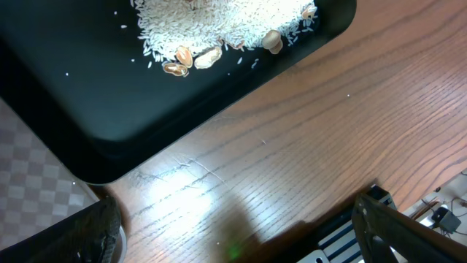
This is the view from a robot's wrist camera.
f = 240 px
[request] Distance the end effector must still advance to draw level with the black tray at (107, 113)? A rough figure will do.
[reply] about 13 centimetres
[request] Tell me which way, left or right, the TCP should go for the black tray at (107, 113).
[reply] left
